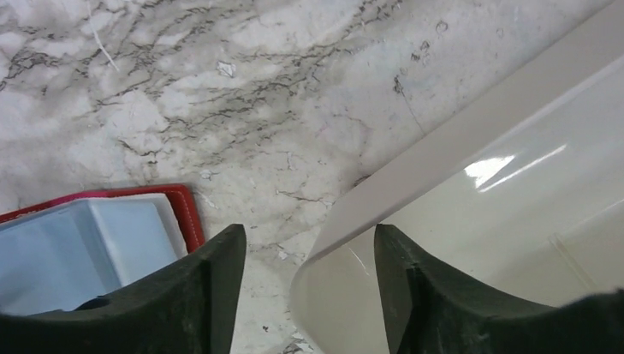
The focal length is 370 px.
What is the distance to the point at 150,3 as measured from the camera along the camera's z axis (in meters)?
0.218

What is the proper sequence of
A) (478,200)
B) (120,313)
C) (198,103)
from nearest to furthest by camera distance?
1. (120,313)
2. (478,200)
3. (198,103)

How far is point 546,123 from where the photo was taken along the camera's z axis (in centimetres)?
18.9

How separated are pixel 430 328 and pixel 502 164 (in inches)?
6.02

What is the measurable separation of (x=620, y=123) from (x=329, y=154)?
0.153 m

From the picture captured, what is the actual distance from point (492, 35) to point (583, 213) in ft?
0.367

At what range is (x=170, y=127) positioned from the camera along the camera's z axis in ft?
0.785

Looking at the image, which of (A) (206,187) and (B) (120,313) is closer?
(B) (120,313)

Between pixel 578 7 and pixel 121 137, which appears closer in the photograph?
pixel 578 7

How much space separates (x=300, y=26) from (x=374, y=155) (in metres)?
0.082

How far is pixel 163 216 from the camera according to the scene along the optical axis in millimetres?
249

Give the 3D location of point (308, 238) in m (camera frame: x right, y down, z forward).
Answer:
(-0.002, 0.041, 0.244)

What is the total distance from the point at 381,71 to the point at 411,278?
136 mm

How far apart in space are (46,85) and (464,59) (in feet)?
0.852

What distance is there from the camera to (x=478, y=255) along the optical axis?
22.1cm

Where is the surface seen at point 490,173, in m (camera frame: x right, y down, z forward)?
(0.100, -0.002, 0.203)

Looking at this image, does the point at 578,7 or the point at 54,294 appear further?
the point at 54,294

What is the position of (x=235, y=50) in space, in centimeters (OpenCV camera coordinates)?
(-4.3, -7.2, 21.5)

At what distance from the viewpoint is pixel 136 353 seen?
6.4 centimetres

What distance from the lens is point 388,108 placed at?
0.675 feet

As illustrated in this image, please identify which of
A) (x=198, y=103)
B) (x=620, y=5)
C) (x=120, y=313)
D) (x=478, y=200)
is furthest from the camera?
(x=198, y=103)

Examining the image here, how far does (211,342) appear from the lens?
104mm

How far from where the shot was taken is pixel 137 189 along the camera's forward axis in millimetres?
257
